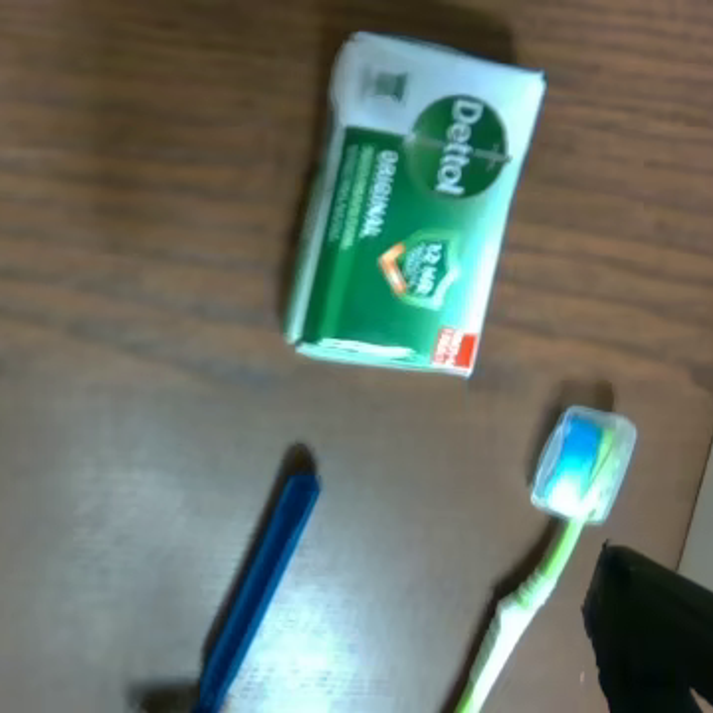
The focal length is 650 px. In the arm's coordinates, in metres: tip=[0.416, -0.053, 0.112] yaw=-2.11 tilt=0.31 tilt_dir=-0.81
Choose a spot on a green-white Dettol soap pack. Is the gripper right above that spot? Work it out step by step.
Green-white Dettol soap pack: pixel (432, 107)
Spot straight below the gripper: (235, 403)
Offset right in the image ≈ 0.051 m
Offset up in the image ≈ 0.088 m
Image right, in the arm's axes = (cos(yaw), sin(yaw)) = (cos(-2.11), sin(-2.11)) = (-0.513, -0.858)
Image up, in the arm's axes = (-sin(yaw), cos(yaw)) = (0.858, -0.513)
Move = offset right * image right + offset up * image up = 0.051 * (-0.513, -0.858) + 0.088 * (0.858, -0.513) = (0.049, -0.089) m
Goal = tip + move = (0.416, -0.053) + (0.049, -0.089) = (0.465, -0.142) m
Distance to move = sqrt(0.049^2 + (-0.089)^2) = 0.102 m
Lined up (within 0.02 m)? 0.102 >= 0.02, so no
